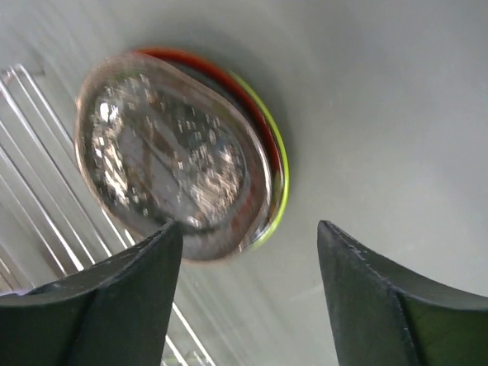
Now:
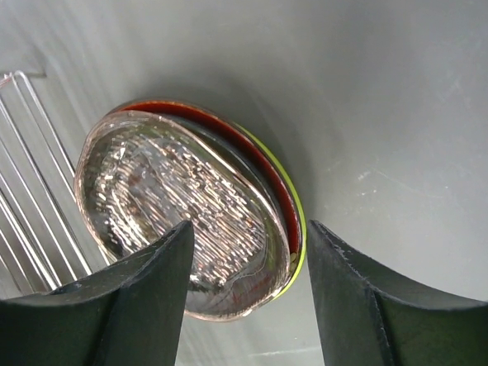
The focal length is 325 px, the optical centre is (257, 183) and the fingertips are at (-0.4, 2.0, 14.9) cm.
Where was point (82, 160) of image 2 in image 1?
[77, 124]
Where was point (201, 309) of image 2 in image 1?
[202, 251]
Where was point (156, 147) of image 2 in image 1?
[143, 94]
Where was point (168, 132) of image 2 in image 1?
[151, 76]
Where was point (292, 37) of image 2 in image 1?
out of view
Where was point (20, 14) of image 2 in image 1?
[15, 21]
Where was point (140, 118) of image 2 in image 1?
[124, 66]
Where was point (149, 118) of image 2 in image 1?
[132, 63]
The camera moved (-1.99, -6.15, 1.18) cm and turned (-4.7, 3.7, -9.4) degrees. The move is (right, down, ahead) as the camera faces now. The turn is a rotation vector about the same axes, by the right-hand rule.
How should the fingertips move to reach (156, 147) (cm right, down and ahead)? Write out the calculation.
Same point in image 1: (143, 94)
Lens distortion: small
With the camera's turn undone = (143, 94) rotated by (4.7, -3.7, 9.4) degrees = (135, 42)
Disparity in y = 42 - 147 = -105 px
Pixels from centre = 42 - 183 = -141 px
Depth = (focal length * move down - pixels from centre * move ahead) / disparity = (325 * (-6.15) - (-141) * 1.18) / (-105) = (-1998.75 - (-166.38)) / (-105) = -1832.37 / (-105) = 17.5 cm
Right of the camera = (x - centre x) * depth / focal length = (156 - 257) * 17.5 / 325 = -5.4 cm
Down from the camera = (y - centre y) * depth / focal length = (147 - 183) * 17.5 / 325 = -1.9 cm
From the fingertips = (right, down, depth) - fingertips = (-5.4, -1.9, 17.5) - (-0.4, 2.0, 14.9) = (-5.0, -3.9, 2.6) cm
Would closing now pinch that exact spot? no
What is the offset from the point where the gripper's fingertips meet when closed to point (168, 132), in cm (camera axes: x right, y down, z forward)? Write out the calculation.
Same point in image 1: (151, 76)
Lens distortion: small
With the camera's turn undone = (151, 76) rotated by (4.7, -3.7, 9.4) degrees = (146, 24)
Disparity in y = 24 - 132 = -108 px
Pixels from centre = 24 - 183 = -159 px
Depth = (focal length * move down - pixels from centre * move ahead) / disparity = (325 * (-6.15) - (-159) * 1.18) / (-108) = (-1998.75 - (-187.62)) / (-108) = -1811.13 / (-108) = 16.8 cm
Right of the camera = (x - centre x) * depth / focal length = (168 - 257) * 16.8 / 325 = -4.6 cm
Down from the camera = (y - centre y) * depth / focal length = (132 - 183) * 16.8 / 325 = -2.6 cm
From the fingertips = (right, down, depth) - fingertips = (-4.6, -2.6, 16.8) - (-0.4, 2.0, 14.9) = (-4.2, -4.6, 1.9) cm
Would closing now pinch that exact spot? no
